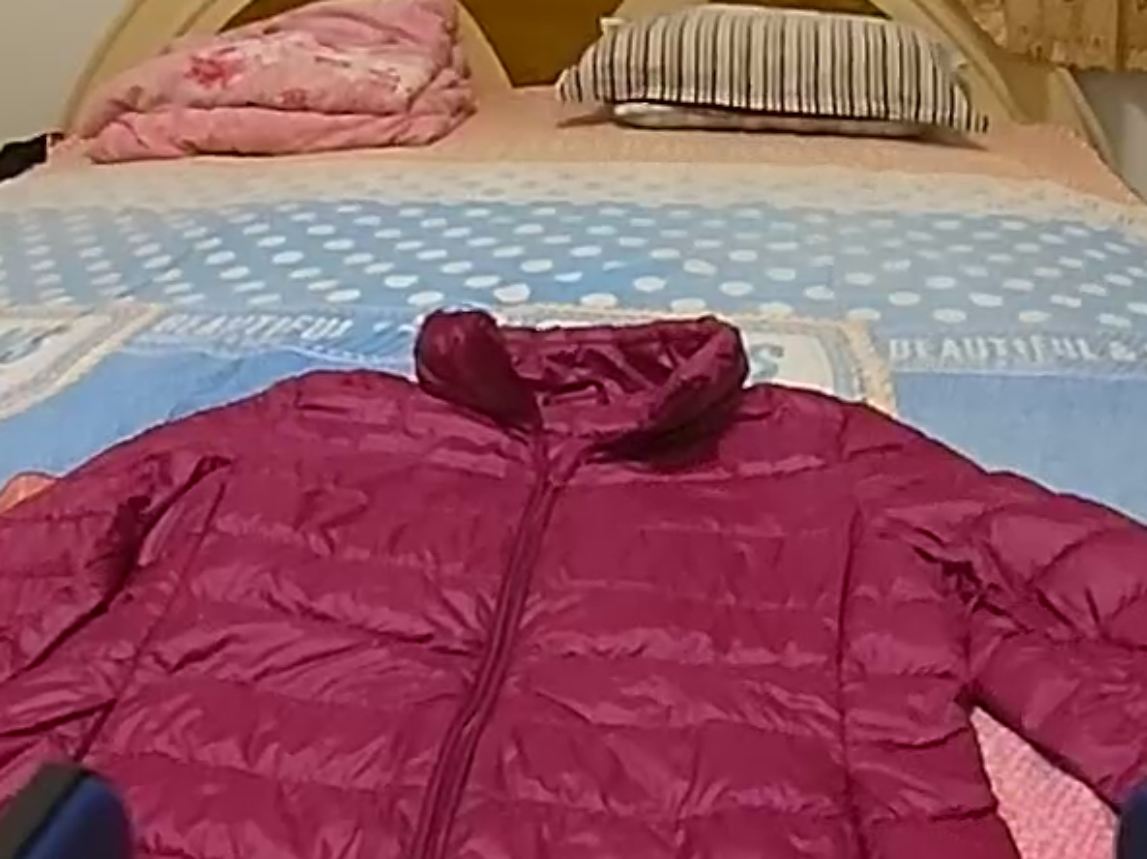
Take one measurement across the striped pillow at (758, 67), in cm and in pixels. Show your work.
True span ≈ 56.3 cm
Edge pixels: (580, 61), (962, 74)
Apparent span = √((962 − 580)² + (74 − 61)²) = 382 px
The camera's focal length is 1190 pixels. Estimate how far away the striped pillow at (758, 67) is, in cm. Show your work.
Distance from the camera = focal length × true span / apparent span = 1190 × 56.3 / 382 = 175.4 cm
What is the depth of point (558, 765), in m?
0.417
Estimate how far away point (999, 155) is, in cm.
161.1
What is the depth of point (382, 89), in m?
1.637
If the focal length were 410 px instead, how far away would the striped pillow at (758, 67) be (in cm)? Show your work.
Distance from the camera = focal length × true span / apparent span = 410 × 56.3 / 382 = 60.4 cm
